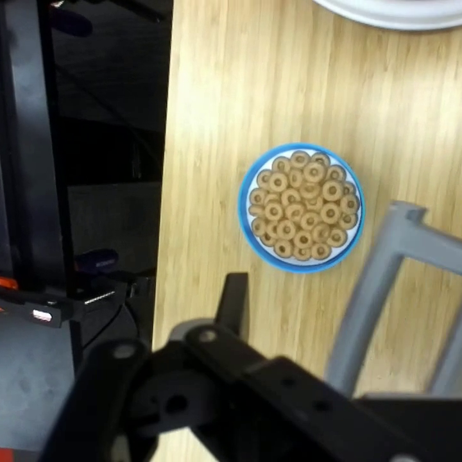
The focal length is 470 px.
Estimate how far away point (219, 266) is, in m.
0.425
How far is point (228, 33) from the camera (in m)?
0.395
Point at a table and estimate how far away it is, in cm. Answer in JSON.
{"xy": [205, 115], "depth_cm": 41.0}
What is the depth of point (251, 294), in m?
0.421
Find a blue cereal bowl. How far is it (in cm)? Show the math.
Pixel: (301, 208)
Edge pixels: (301, 143), (301, 273)
Span in pixels = 273 − 143 = 130 px
Real span ≈ 10.2 cm
Depth = focal length × real span / span in pixels = 470 × 10.2 / 130 = 36.9 cm
